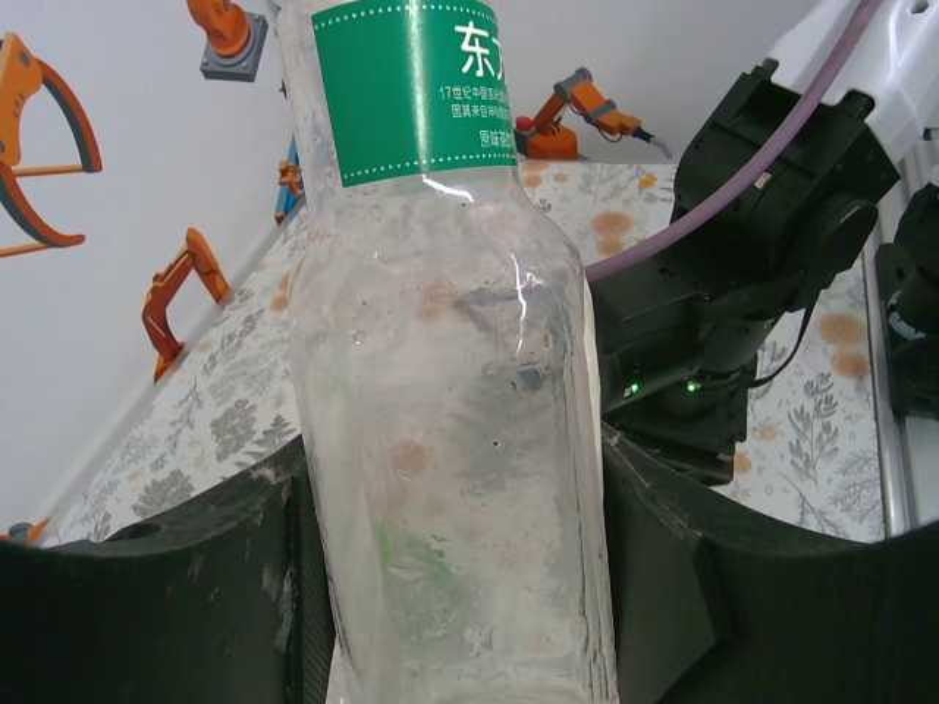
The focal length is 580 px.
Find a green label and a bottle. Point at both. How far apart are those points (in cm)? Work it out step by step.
Green label: at (413, 69), depth ≈ 9.0 cm
Bottle: at (445, 355), depth ≈ 9.0 cm
Gap in the image plane ≈ 4.5 cm
Depth gap = 9.0 - 9.0 = 0.0 cm
Straight-line distance = √(gap in the image plane² + depth gap²) = √(4.5² + 0.0²) = 4.5 cm
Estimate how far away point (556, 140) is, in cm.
83.4
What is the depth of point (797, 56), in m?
0.247
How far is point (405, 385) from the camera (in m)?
0.090
